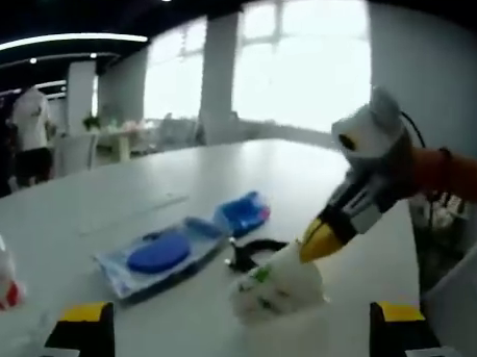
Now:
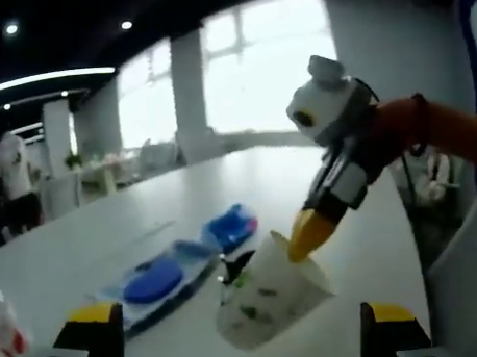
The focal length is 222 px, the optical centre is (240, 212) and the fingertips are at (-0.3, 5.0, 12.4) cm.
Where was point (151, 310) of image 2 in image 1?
[155, 281]
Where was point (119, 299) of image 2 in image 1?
[122, 266]
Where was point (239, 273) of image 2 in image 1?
[251, 263]
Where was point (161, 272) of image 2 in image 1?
[169, 245]
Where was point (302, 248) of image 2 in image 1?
[312, 254]
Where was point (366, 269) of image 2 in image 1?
[367, 278]
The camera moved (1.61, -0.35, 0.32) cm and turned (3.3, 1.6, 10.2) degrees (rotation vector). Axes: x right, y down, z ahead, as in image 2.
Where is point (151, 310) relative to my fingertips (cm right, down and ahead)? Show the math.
Match in image 1: (155, 281)
Lens distortion: too large to triangulate
Estimated depth ~ 25.1 cm
Right of the camera ~ -11.5 cm
Down from the camera ~ 12.7 cm
From the fingertips = (right, down, depth) - fingertips = (-11.5, 12.7, 25.1) - (-0.3, 5.0, 12.4) = (-11.2, 7.7, 12.7) cm
Between the fingers? no
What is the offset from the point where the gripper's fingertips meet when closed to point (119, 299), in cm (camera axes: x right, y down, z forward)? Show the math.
Match in image 1: (122, 266)
Lens distortion: too large to triangulate
Estimated depth ~ 27.8 cm
Right of the camera ~ -18.1 cm
Down from the camera ~ 13.0 cm
From the fingertips = (right, down, depth) - fingertips = (-18.1, 13.0, 27.8) - (-0.3, 5.0, 12.4) = (-17.8, 8.0, 15.4) cm
Between the fingers? no
